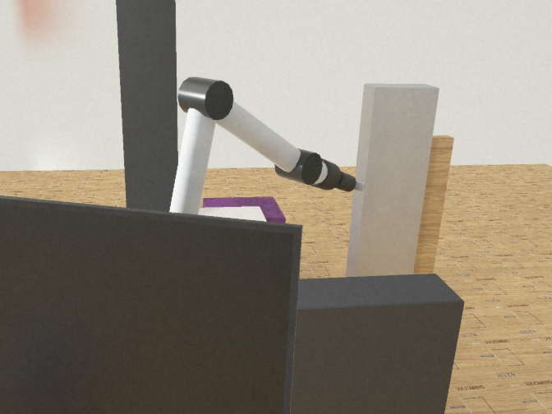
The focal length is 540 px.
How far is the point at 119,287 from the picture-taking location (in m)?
0.662

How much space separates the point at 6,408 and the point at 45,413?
62 millimetres

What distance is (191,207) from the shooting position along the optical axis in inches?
31.42

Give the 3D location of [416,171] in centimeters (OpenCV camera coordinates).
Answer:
(62.6, -15.9, 246.7)

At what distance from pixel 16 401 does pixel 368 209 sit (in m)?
1.921

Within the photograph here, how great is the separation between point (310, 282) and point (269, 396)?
96.4 cm

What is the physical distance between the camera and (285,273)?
62.1 cm

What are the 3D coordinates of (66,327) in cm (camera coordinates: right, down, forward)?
(-27.4, 15.7, 69.6)

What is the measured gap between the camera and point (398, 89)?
91.42 inches

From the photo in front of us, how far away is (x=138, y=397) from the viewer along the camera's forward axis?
71.4cm

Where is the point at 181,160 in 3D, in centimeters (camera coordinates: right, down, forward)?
(-13.9, -6.8, 79.2)

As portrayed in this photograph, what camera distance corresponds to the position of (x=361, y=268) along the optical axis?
258.2 cm

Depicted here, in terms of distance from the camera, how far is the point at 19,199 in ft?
2.119

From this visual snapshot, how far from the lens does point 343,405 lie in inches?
64.08

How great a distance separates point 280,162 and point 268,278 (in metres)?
0.310

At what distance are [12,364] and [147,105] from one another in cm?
123.6

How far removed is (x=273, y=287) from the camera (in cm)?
62.9
